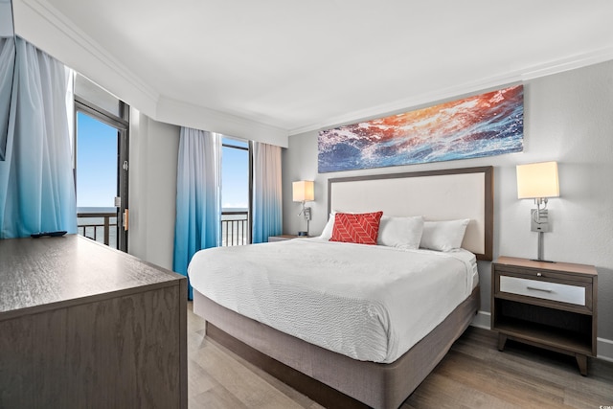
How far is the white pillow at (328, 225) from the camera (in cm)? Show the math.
Edges: (335, 212), (322, 239)
Physical size ≈ 39.8 cm
Size in the image = √((335 − 322)² + (239 − 212)²) = 30 px
Focal length ≈ 280 px
Depth = focal length × physical size ÷ size in the image = 280 × 39.8 ÷ 30 = 371.5 cm
